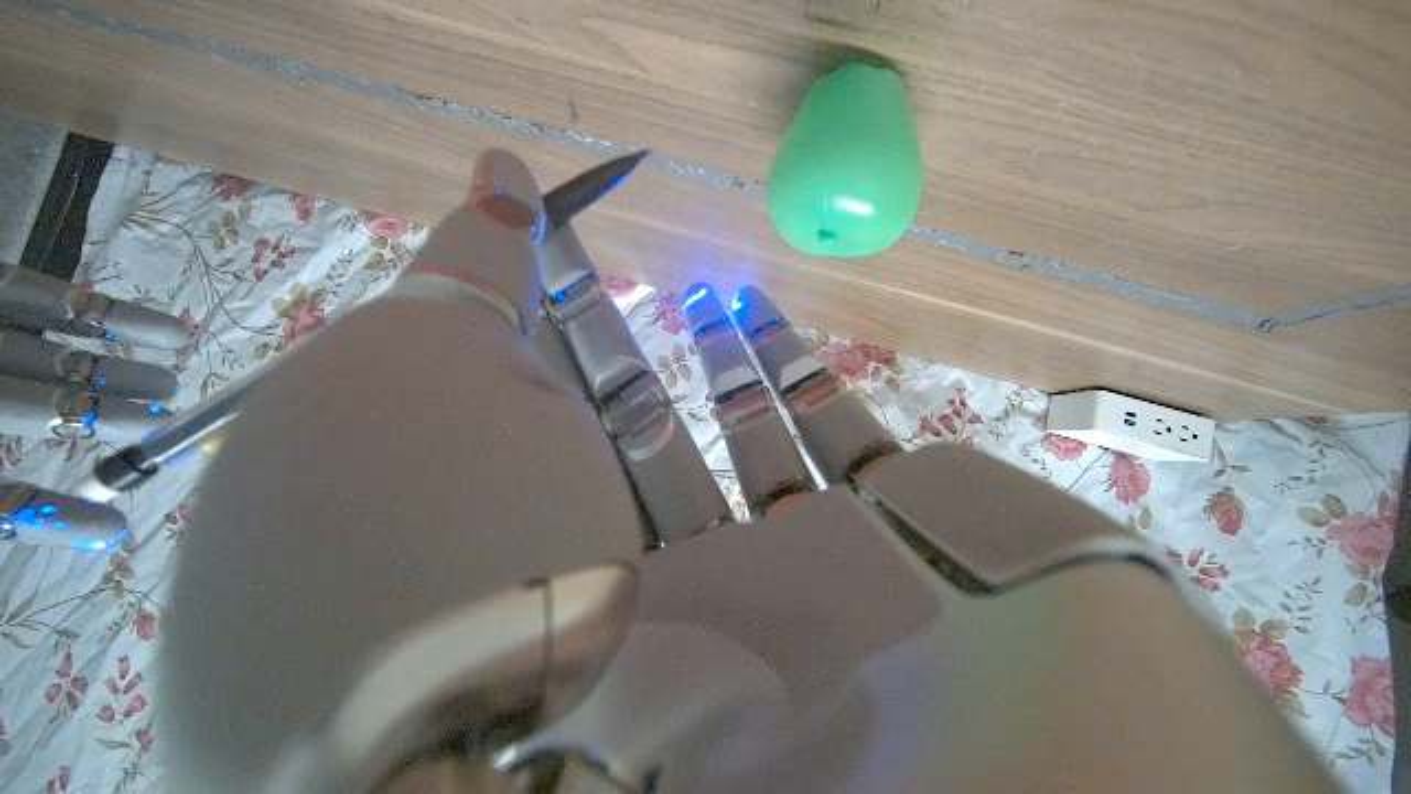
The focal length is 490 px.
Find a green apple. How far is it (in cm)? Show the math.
Location: (845, 168)
Edges: (774, 157), (920, 157)
Span in the image = 920 - 774 = 146 px
Actual span ≈ 6.2 cm
Depth = focal length · actual span / span in the image = 490 · 6.2 / 146 = 20.8 cm
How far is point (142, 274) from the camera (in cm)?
59.6
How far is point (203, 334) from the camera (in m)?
0.589
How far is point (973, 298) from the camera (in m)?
0.417
